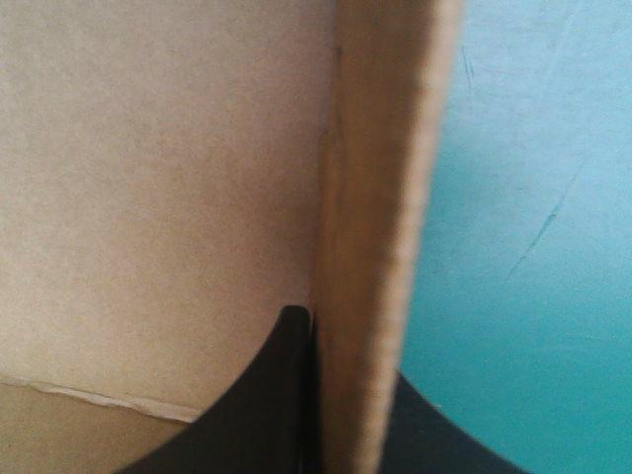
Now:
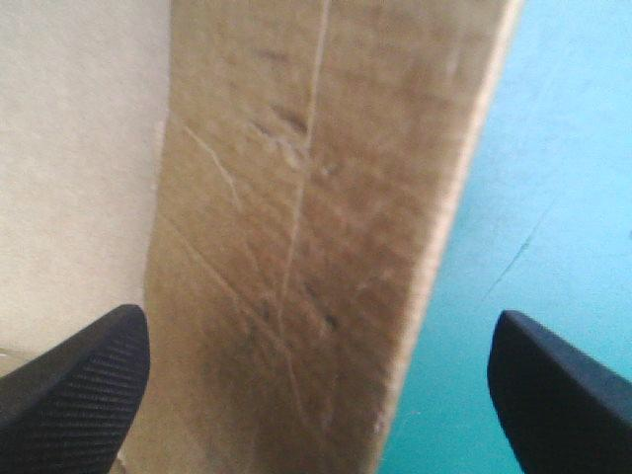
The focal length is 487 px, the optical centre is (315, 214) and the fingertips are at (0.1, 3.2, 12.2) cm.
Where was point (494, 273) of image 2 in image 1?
[518, 249]
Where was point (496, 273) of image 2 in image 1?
[520, 249]
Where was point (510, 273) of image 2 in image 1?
[536, 247]
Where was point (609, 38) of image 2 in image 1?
out of view
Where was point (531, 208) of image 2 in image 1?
[557, 175]
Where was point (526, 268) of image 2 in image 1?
[556, 240]
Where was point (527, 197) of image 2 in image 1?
[552, 162]
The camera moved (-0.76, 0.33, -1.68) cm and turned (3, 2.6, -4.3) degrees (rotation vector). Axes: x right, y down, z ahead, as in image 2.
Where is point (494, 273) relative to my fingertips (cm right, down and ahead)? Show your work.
Match in image 1: (518, 249)
Lens distortion: small
Corrected for the turn = (518, 249) rotated by (-3, -2.6, 4.3) degrees = (490, 288)
Disparity in y = 288 − 273 = 15 px
Pixels from centre = 288 − 214 = 74 px
Depth = (focal length × move down − pixels from centre × move ahead) / disparity = (487 × 0.33 − 74 × (-1.68)) / 15 = (160.71 − (-124.32)) / 15 = 285.03 / 15 = 19.0 cm
Right of the camera = (x − centre x) × depth / focal length = (494 − 315) × 19.0 / 487 = 7.0 cm
Down from the camera = (y − centre y) × depth / focal length = (273 − 214) × 19.0 / 487 = 2.3 cm
From the fingertips = (right, down, depth) − fingertips = (7.0, 2.3, 19.0) − (0.1, 3.2, 12.2) = (6.9, -0.9, 6.8) cm
Between the fingers? no
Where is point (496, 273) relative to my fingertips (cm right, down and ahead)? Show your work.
Match in image 1: (520, 249)
Lens distortion: small
Corrected for the turn = (520, 249) rotated by (-3, -2.6, 4.3) degrees = (492, 288)
Disparity in y = 288 − 273 = 15 px
Pixels from centre = 288 − 214 = 74 px
Depth = (focal length × move down − pixels from centre × move ahead) / disparity = (487 × 0.33 − 74 × (-1.68)) / 15 = (160.71 − (-124.32)) / 15 = 285.03 / 15 = 19.0 cm
Right of the camera = (x − centre x) × depth / focal length = (496 − 315) × 19.0 / 487 = 7.1 cm
Down from the camera = (y − centre y) × depth / focal length = (273 − 214) × 19.0 / 487 = 2.3 cm
From the fingertips = (right, down, depth) − fingertips = (7.1, 2.3, 19.0) − (0.1, 3.2, 12.2) = (7.0, -0.9, 6.8) cm
Between the fingers? no
